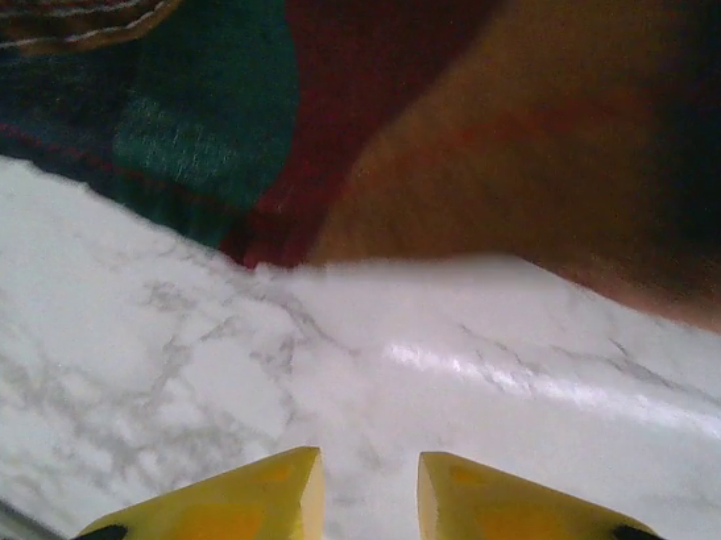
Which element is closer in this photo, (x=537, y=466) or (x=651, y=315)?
(x=651, y=315)

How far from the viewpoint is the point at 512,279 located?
148 millimetres

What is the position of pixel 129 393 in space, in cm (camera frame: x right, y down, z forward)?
(-11.9, 6.4, 26.8)

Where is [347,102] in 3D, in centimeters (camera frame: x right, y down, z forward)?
(-0.4, -4.9, 15.1)

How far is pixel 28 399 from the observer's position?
331 mm

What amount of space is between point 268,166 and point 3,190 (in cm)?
18.3

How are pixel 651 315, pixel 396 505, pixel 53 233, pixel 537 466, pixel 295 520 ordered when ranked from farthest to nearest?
pixel 53 233, pixel 396 505, pixel 537 466, pixel 651 315, pixel 295 520

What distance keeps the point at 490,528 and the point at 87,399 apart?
285mm

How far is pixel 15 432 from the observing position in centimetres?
35.9

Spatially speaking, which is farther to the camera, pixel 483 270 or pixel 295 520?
pixel 483 270

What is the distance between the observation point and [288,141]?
16.6cm

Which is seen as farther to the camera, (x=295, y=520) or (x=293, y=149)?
(x=293, y=149)

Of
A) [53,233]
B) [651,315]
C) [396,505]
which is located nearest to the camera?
[651,315]

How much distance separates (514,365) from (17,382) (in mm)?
322

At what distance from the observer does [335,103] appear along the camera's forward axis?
15.3 cm

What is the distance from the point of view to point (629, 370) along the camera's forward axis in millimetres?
139

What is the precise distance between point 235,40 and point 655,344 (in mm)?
152

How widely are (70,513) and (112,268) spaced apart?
21.9 cm

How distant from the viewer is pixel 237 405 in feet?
0.745

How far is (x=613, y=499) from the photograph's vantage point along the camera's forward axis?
153 millimetres

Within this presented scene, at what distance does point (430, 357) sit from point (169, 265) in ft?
0.393

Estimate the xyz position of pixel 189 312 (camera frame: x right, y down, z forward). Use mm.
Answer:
(-74, 19, 224)

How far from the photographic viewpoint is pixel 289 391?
208 millimetres
